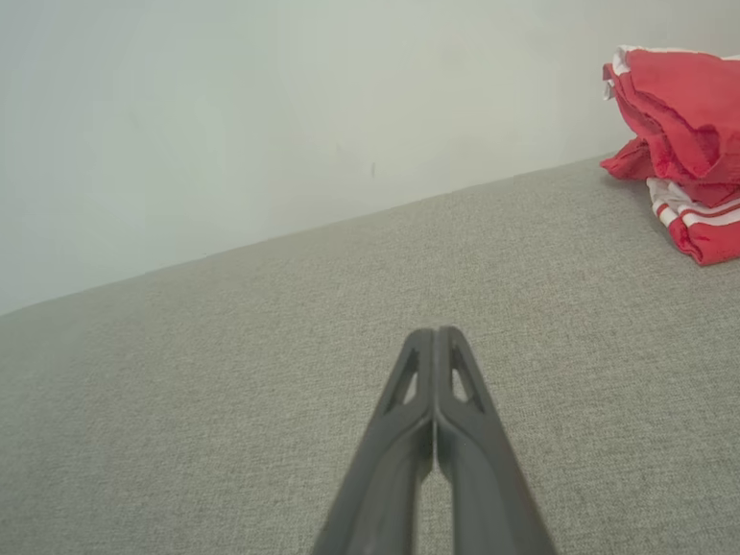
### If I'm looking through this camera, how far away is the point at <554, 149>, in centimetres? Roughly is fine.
60 cm

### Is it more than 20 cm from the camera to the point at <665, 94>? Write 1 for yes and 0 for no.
1

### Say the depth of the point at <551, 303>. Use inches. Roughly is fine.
10 in

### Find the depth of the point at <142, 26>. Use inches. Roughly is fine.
25 in

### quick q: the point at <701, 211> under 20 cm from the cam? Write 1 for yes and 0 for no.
0

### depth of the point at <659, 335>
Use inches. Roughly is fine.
8 in

